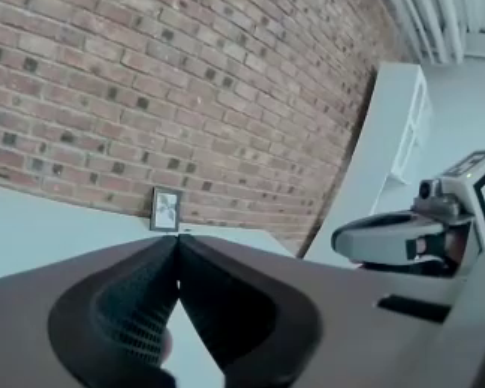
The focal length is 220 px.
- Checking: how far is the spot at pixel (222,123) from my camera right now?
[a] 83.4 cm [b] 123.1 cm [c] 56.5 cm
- [a] 83.4 cm
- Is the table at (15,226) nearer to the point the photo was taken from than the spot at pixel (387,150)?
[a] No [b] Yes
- [b] Yes
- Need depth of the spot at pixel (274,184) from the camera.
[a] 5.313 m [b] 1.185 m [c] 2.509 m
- [b] 1.185 m
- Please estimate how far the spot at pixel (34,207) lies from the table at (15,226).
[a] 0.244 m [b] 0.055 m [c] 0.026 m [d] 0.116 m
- [d] 0.116 m
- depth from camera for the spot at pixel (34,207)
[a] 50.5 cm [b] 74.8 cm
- [a] 50.5 cm
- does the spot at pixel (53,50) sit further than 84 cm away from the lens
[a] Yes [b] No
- [b] No
